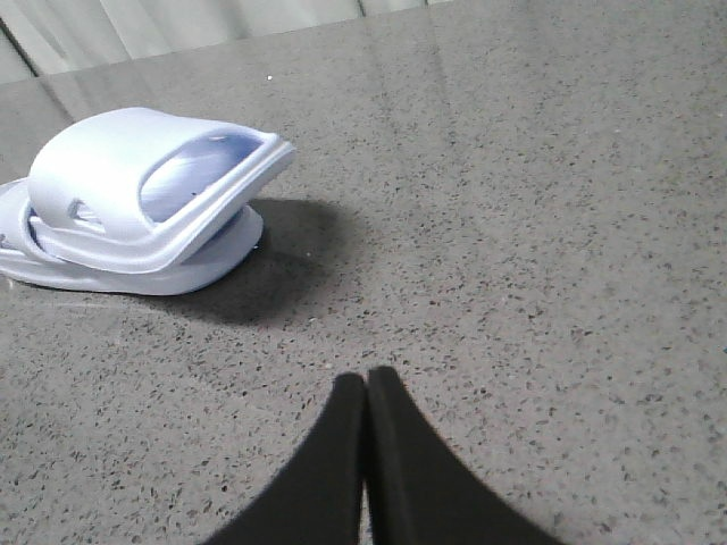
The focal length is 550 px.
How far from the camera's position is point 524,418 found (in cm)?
19.9

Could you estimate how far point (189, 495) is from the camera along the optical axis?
0.218 metres

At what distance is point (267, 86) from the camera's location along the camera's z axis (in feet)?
1.747

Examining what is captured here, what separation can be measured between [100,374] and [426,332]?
172 mm

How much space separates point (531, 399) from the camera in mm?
203

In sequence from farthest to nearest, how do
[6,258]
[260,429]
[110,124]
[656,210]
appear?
1. [6,258]
2. [110,124]
3. [656,210]
4. [260,429]

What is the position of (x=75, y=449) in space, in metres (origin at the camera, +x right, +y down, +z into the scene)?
(-0.133, 0.086, 0.255)

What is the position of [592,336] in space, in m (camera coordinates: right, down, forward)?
(0.086, 0.029, 0.215)

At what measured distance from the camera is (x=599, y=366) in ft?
0.672

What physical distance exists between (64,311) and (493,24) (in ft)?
1.298

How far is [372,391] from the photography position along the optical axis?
10.2 centimetres

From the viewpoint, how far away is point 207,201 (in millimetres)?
233

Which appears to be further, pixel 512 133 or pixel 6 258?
pixel 6 258

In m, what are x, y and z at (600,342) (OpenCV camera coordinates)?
(0.088, 0.031, 0.212)

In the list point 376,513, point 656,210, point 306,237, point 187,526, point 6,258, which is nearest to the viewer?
point 376,513

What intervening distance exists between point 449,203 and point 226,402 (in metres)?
0.154

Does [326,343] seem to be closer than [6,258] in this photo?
Yes

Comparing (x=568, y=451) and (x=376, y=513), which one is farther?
(x=568, y=451)

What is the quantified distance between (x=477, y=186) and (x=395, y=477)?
0.252 meters

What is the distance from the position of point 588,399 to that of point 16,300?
0.358m

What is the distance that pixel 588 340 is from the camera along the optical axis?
21.4 centimetres

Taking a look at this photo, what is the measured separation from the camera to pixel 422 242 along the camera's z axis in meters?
0.289

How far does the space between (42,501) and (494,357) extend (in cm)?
20.0
